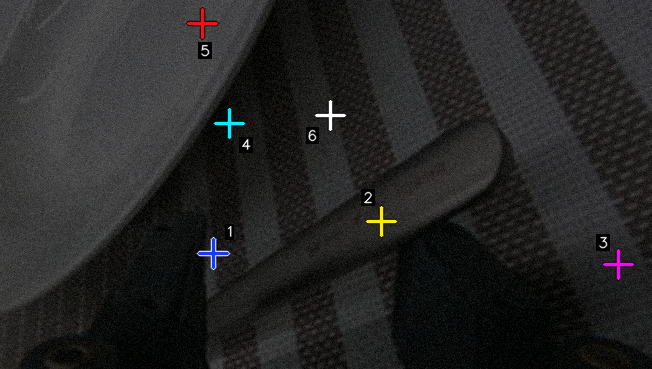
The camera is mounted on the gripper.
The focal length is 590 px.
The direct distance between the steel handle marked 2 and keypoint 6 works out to 0.07 m.
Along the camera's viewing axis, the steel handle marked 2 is 0.09 m out.
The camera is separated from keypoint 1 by 0.16 m.
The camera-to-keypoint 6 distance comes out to 0.16 m.
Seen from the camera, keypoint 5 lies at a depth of 0.21 m.
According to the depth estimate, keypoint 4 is 0.18 m from the camera.
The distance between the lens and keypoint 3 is 0.10 m.
